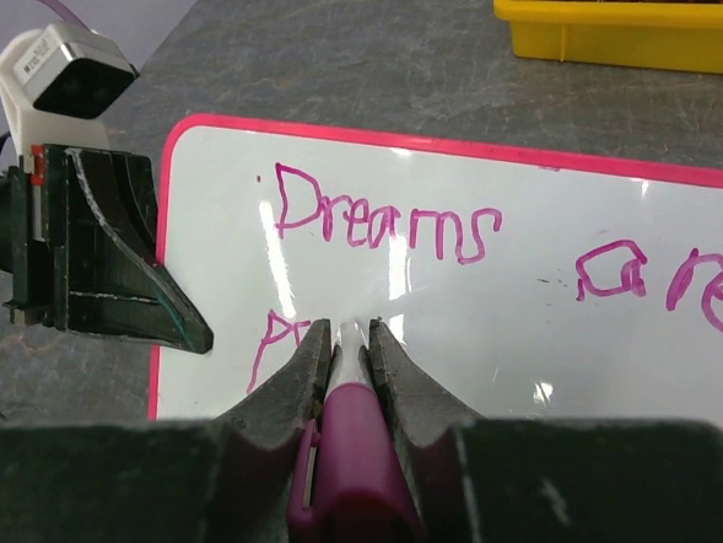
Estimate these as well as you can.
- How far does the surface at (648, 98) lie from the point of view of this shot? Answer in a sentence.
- The range from the camera to the surface at (648, 98) is 38.8 centimeters.
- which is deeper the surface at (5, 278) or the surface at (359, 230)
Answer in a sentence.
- Between the surface at (5, 278) and the surface at (359, 230), the greater distance from the camera belongs to the surface at (5, 278).
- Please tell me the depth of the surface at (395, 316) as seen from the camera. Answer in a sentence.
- The range from the camera to the surface at (395, 316) is 20.8 centimeters.
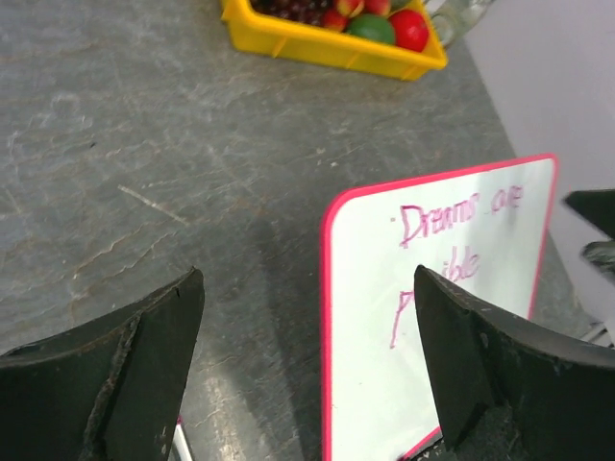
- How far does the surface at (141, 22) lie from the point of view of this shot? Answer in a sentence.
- The range from the camera to the surface at (141, 22) is 40.4 centimeters.
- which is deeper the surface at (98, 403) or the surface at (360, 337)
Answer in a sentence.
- Between the surface at (98, 403) and the surface at (360, 337), the greater distance from the camera belongs to the surface at (360, 337).
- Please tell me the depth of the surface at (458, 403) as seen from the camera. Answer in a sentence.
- The range from the camera to the surface at (458, 403) is 10.4 centimeters.
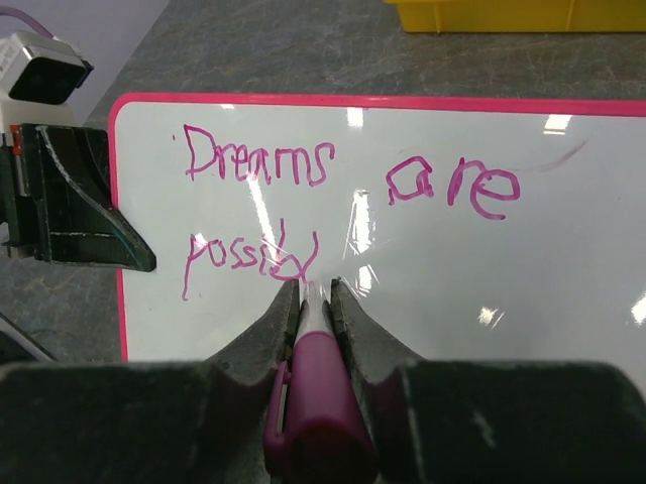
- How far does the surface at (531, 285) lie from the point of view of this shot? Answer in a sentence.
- The range from the camera to the surface at (531, 285) is 17.0 centimeters.
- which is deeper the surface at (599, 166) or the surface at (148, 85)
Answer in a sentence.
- Between the surface at (599, 166) and the surface at (148, 85), the greater distance from the camera belongs to the surface at (148, 85).
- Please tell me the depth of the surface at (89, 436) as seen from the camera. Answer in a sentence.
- The range from the camera to the surface at (89, 436) is 3.1 centimeters.
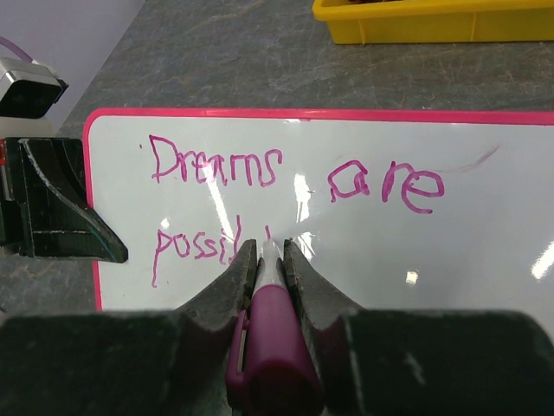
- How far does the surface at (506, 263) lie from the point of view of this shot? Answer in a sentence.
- The range from the camera to the surface at (506, 263) is 15.7 centimeters.
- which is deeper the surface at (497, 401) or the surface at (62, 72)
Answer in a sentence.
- Between the surface at (497, 401) and the surface at (62, 72), the greater distance from the camera belongs to the surface at (62, 72).
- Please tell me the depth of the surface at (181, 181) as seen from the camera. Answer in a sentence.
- The range from the camera to the surface at (181, 181) is 23.9 centimeters.
